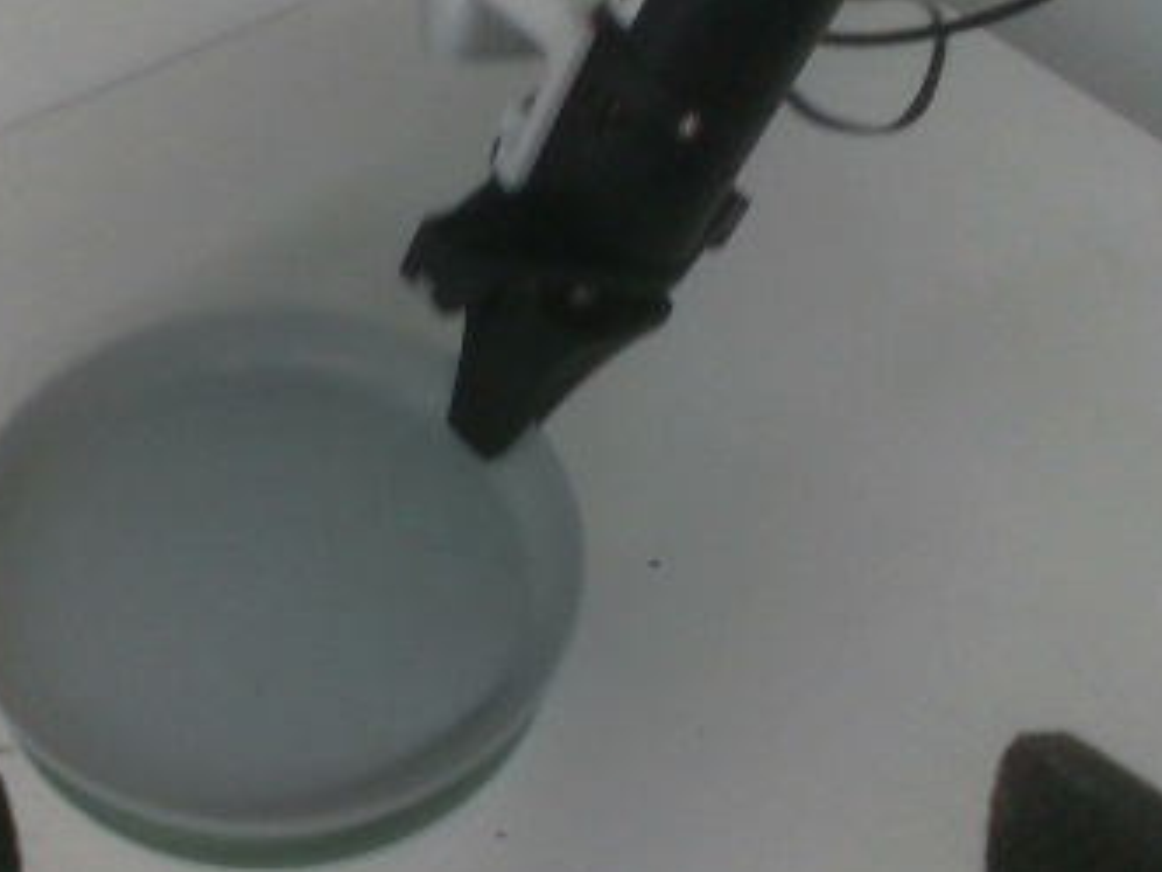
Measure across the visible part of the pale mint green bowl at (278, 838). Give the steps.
Physical span ≈ 19.7 cm
Opposite edges: (61, 375), (472, 786)
Span in the image = √((472 − 61)² + (786 − 375)²) = 581 px
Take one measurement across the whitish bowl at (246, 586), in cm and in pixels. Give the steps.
Physical span ≈ 19.7 cm
Opposite edges: (63, 373), (474, 784)
Span in the image = √((474 − 63)² + (784 − 373)²) = 581 px
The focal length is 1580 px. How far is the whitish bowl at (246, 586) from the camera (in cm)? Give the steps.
Distance = focal length × physical span / span in the image = 1580 × 19.7 / 581 = 53.6 cm
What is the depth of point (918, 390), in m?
0.65
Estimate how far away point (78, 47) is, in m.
0.72
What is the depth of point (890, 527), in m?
0.60
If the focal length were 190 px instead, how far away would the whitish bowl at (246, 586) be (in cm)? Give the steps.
Distance = focal length × physical span / span in the image = 190 × 19.7 / 581 = 6.4 cm
